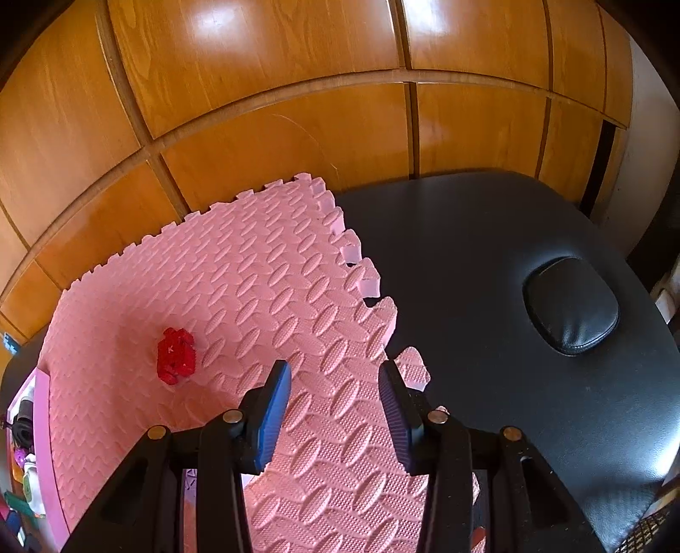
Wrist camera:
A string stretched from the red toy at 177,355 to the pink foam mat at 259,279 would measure 10 centimeters.
